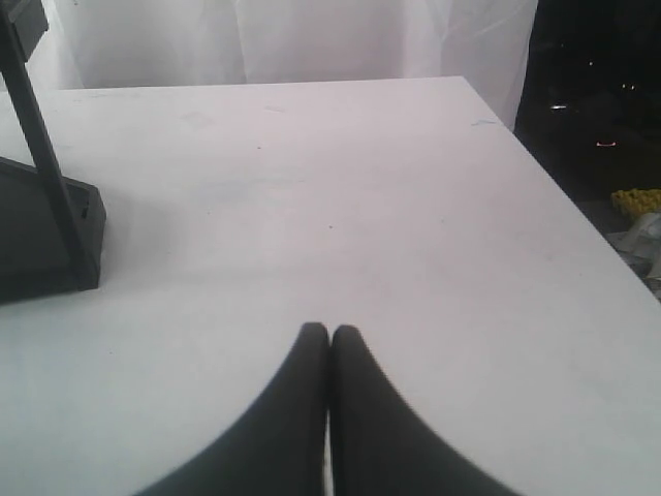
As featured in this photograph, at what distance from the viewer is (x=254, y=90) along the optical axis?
0.648m

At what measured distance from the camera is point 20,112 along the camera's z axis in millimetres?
284

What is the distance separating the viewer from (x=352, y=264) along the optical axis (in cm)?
38.1

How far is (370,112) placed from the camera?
0.594 metres

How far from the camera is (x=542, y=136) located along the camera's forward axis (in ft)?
6.217

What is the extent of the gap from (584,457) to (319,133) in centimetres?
38.9

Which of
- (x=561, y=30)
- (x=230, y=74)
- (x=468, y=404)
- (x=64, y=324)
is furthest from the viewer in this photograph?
(x=561, y=30)

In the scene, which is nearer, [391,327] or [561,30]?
[391,327]

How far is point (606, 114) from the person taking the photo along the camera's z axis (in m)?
2.000

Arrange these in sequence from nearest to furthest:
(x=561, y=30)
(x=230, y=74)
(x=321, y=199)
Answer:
(x=321, y=199) < (x=230, y=74) < (x=561, y=30)

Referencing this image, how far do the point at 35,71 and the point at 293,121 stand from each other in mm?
376

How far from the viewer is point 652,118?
194.5 cm

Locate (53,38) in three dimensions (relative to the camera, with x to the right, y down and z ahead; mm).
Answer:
(-364, -248, 678)

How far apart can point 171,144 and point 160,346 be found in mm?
276

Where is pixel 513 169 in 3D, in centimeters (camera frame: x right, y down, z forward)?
(17.6, -5.4, 48.6)

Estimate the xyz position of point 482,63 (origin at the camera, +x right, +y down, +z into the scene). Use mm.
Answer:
(229, -244, 764)

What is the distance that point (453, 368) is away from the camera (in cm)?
30.3

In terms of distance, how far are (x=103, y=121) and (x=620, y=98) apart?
210.0 cm

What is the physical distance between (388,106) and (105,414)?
1.471 feet

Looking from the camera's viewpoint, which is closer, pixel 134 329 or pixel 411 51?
pixel 134 329

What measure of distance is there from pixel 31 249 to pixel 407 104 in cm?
42.2

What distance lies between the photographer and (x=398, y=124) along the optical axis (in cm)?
56.7

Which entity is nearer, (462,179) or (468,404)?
(468,404)
